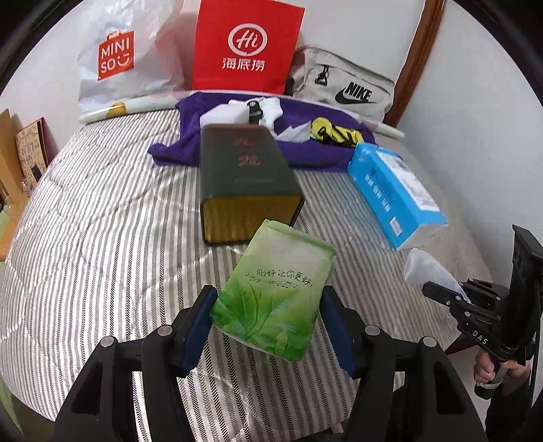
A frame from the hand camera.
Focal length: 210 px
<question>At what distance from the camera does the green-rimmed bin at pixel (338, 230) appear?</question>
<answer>not in the image</answer>
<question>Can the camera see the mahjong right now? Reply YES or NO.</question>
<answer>NO</answer>
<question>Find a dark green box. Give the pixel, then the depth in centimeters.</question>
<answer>(244, 180), 15.1 centimeters</answer>
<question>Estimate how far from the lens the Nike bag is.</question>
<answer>40.6 centimeters</answer>
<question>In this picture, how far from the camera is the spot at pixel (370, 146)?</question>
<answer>26.4 centimeters</answer>
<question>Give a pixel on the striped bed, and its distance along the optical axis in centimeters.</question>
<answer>(102, 238), 16.1 centimeters</answer>
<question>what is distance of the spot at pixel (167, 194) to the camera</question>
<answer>21.1 centimeters</answer>
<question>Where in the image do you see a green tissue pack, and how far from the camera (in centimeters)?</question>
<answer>(275, 292), 10.7 centimeters</answer>
